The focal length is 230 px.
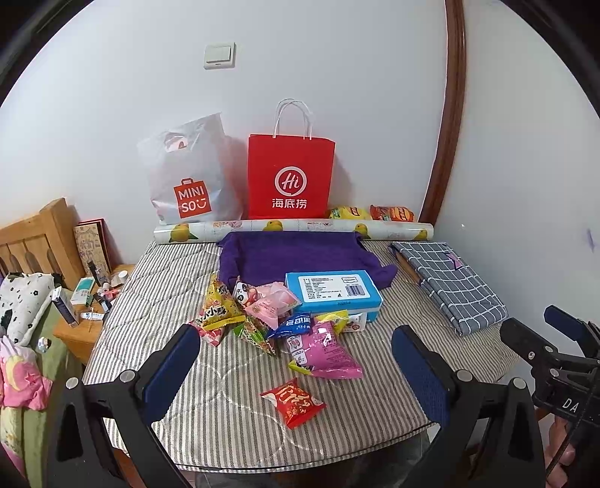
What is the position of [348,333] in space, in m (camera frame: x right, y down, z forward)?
(0.089, 0.122, 0.372)

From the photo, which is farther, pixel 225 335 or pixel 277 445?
pixel 225 335

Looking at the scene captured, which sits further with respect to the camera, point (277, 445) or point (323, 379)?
point (323, 379)

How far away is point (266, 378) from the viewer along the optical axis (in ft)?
0.957

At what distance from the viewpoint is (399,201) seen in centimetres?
80.5

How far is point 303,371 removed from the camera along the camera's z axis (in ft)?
0.983

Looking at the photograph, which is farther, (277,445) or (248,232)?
(248,232)

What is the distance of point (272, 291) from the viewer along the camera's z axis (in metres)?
0.349

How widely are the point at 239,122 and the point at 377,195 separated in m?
0.529

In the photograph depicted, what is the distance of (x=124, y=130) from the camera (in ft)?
1.563

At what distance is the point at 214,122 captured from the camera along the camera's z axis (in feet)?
1.482

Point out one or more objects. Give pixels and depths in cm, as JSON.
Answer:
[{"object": "blue box", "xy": [332, 293], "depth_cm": 37.0}, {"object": "printed roll", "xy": [293, 227], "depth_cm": 60.0}, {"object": "striped table", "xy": [158, 285], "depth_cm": 42.7}, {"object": "purple cloth", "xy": [296, 259], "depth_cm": 54.6}, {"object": "white bag", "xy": [188, 173], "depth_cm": 49.2}, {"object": "red bag", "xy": [291, 176], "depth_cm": 58.0}]

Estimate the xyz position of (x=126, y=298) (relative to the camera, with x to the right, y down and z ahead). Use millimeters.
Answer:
(-353, 78, 379)

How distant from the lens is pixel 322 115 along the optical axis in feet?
1.923

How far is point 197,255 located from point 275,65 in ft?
1.865

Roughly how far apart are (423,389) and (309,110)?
0.702m

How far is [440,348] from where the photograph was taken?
343 millimetres

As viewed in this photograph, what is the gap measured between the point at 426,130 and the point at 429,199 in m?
0.281
